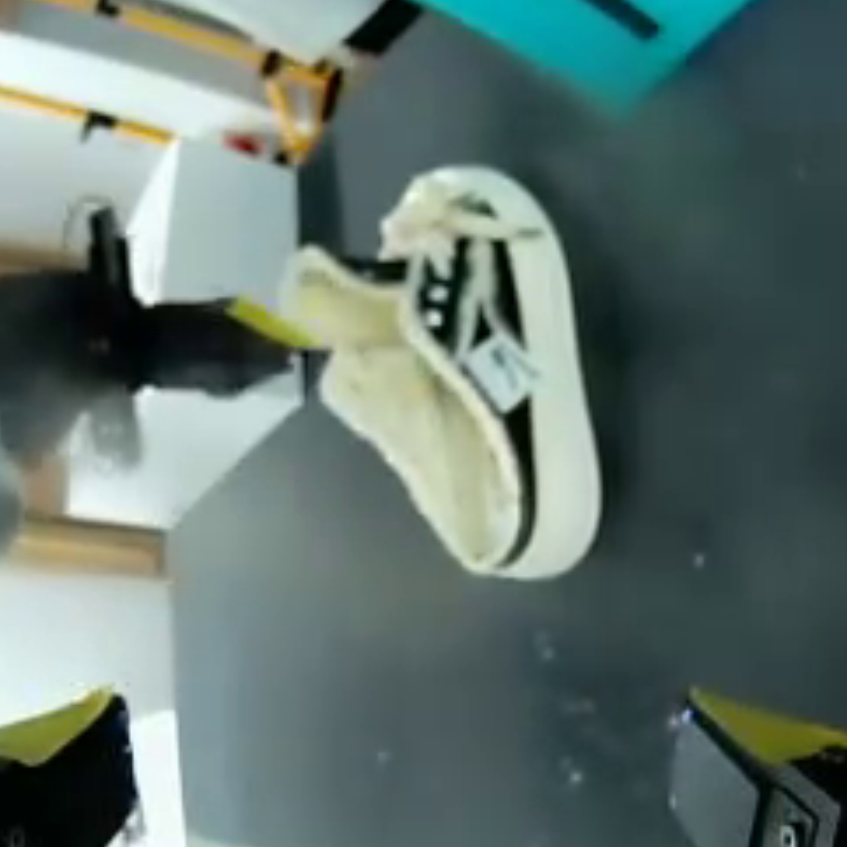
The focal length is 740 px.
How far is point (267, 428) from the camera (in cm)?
70.0
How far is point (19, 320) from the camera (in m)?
0.301
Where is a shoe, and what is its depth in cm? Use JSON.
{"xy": [456, 379], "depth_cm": 34.4}
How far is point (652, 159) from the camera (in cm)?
36.0
